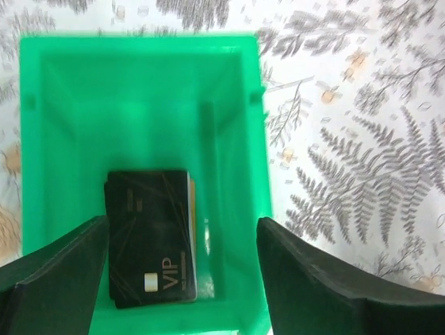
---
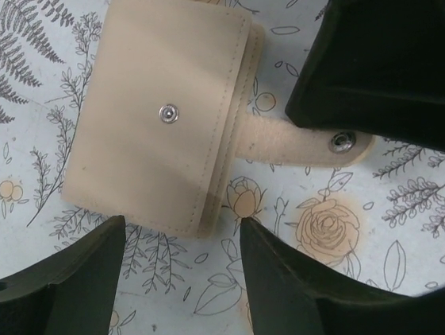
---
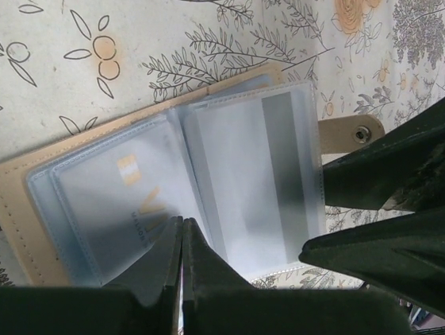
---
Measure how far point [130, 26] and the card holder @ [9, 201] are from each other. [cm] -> roughly 8.1 centimeters
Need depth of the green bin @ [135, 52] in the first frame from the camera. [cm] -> roughly 17.5 centimeters
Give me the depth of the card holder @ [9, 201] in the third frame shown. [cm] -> roughly 10.6 centimeters
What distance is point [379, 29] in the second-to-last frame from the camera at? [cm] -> roughly 8.8 centimeters
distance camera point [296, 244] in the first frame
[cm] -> roughly 11.1 centimeters
